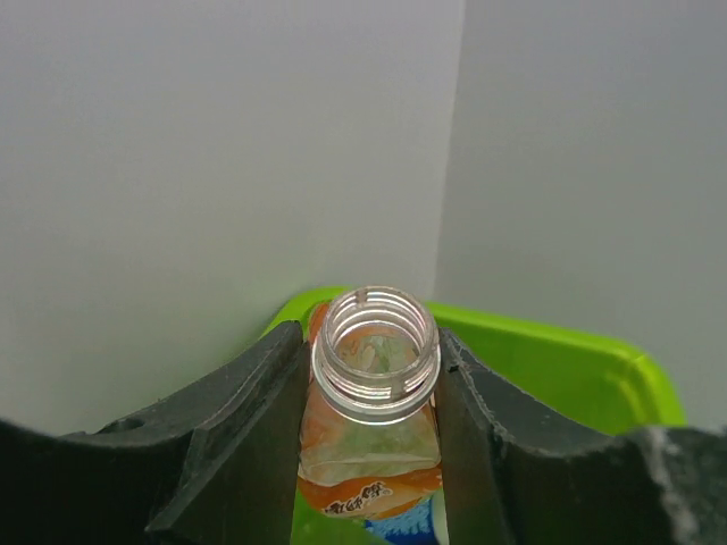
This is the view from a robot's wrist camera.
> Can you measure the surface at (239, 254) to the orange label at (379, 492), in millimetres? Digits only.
259
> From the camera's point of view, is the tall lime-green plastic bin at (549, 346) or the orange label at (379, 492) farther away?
tall lime-green plastic bin
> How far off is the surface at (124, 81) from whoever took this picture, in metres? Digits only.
0.257
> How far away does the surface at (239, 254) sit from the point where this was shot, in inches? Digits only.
14.3
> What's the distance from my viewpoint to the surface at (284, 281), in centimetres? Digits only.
41.4
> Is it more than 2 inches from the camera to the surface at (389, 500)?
yes
